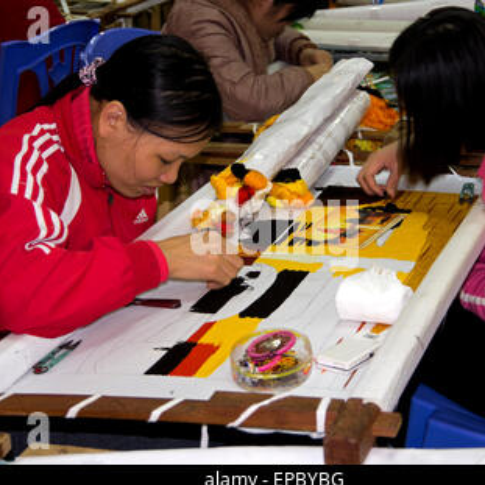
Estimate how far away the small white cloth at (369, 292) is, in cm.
144.6
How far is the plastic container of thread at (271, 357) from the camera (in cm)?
131.0
